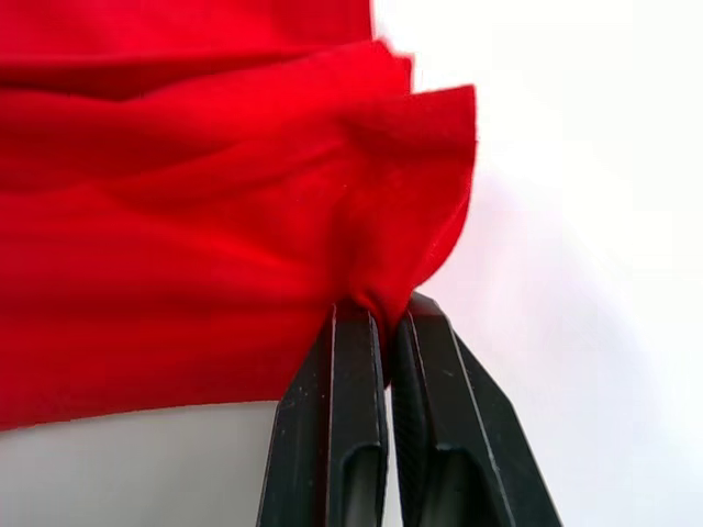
Query: Find the real distance, not the image one, between point [422, 340] and point [192, 209]. Measure in mm.
Result: roughly 71 mm
Query: Check whether point [192, 209] lies at a greater depth than point [398, 355].
Result: yes
Query: point [298, 219] vs point [364, 377], which is further away
Result: point [298, 219]
Query: What's the length of the vector from point [364, 377] to point [460, 395]? Measure in mm.
Result: roughly 14 mm
